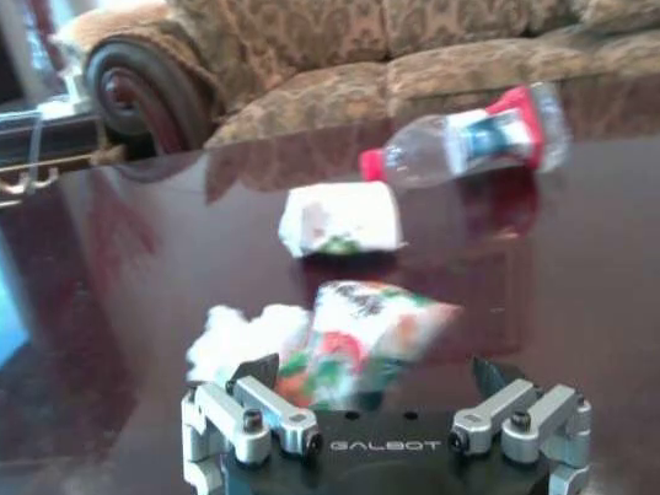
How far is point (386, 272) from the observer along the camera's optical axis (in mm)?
347

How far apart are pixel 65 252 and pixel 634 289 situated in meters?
0.606

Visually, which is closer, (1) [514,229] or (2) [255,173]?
(1) [514,229]

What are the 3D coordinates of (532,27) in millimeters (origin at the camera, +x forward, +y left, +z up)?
(1503, -795, 647)

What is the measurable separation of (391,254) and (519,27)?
147.9cm

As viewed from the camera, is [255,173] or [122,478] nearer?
[122,478]

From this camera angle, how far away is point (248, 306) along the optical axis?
0.353 m

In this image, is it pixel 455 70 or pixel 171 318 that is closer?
pixel 171 318

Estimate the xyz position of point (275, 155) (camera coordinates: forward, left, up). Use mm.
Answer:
(674, 89, 116)

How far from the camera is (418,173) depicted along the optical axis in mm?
446

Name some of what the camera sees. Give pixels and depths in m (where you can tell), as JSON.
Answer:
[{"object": "clear red-labelled bottle", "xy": [466, 143]}, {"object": "crumpled printed wrapper", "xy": [366, 334]}, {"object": "white paper scrap", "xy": [338, 216], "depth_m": 0.361}]

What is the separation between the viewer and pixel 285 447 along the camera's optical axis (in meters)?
0.133

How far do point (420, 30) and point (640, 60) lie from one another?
782 mm

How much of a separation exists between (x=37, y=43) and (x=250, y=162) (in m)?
1.820

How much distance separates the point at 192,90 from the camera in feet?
3.980

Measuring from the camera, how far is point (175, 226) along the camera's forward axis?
1.717ft

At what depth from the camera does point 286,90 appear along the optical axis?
1.302 meters

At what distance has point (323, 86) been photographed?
1262mm
